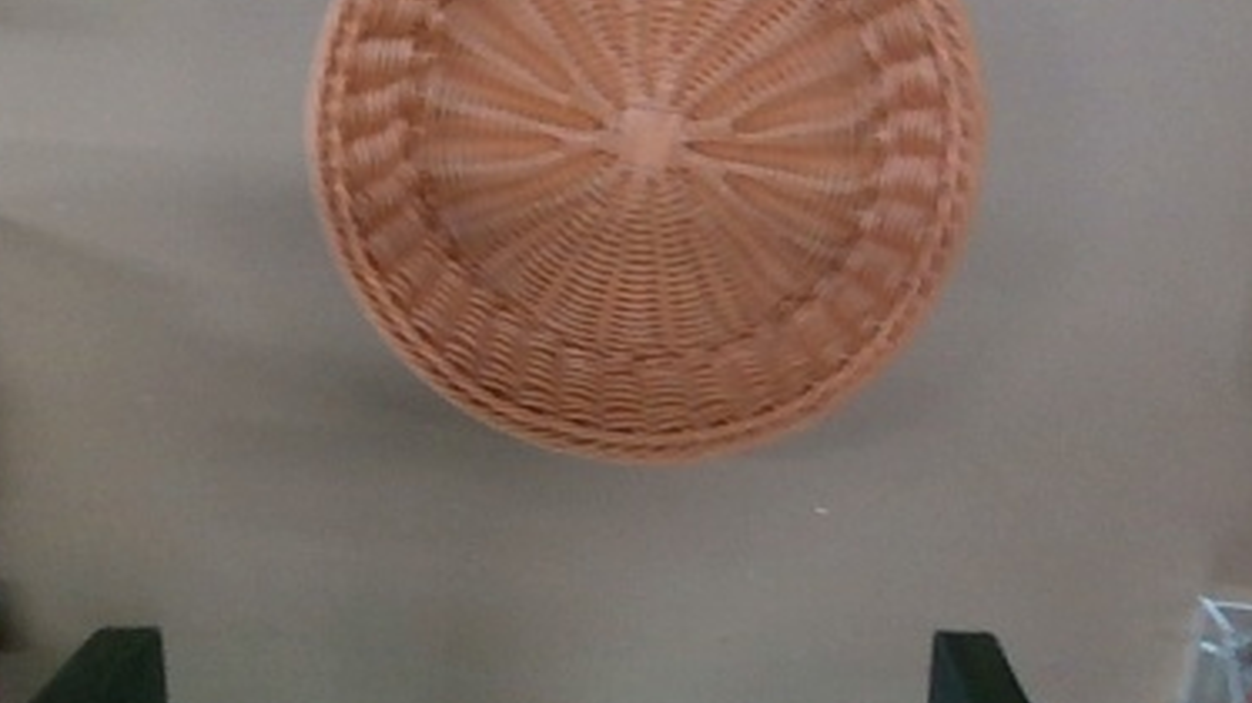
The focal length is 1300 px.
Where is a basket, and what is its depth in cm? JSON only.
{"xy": [651, 85], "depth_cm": 59.7}
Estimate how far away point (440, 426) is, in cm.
65.3
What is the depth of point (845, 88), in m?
0.594
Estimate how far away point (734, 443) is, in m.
0.591
